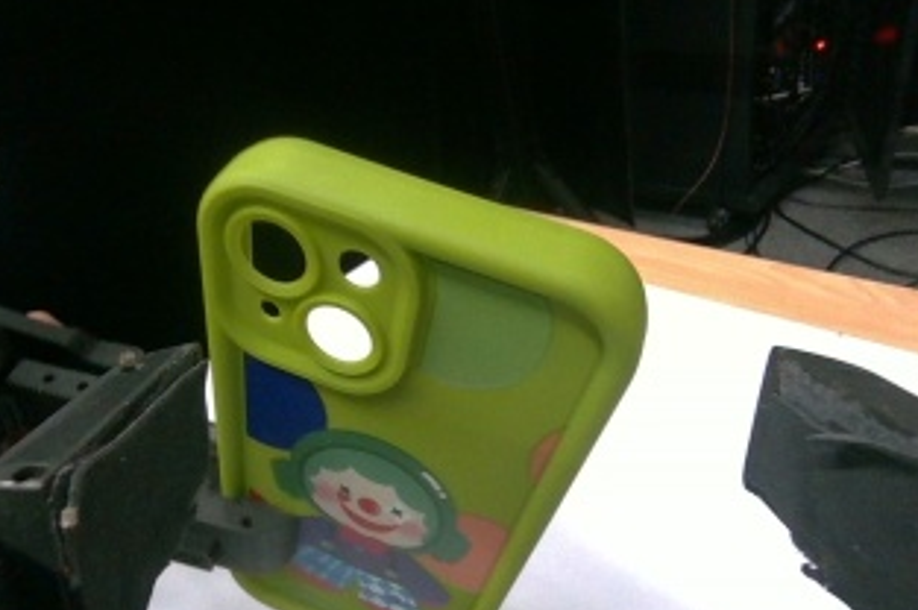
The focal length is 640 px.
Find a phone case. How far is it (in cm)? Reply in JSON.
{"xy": [429, 318], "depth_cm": 11.1}
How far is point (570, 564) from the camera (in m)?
0.316
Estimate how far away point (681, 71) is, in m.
1.424
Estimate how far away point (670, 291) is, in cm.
48.0
